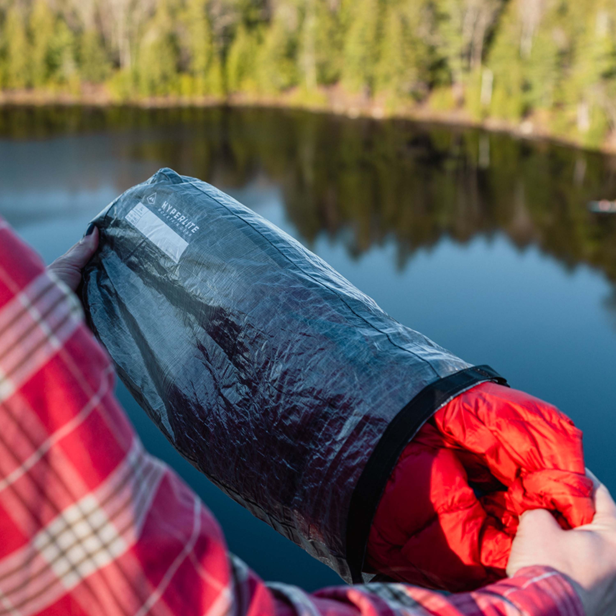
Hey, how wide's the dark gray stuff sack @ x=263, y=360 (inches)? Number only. 9.5
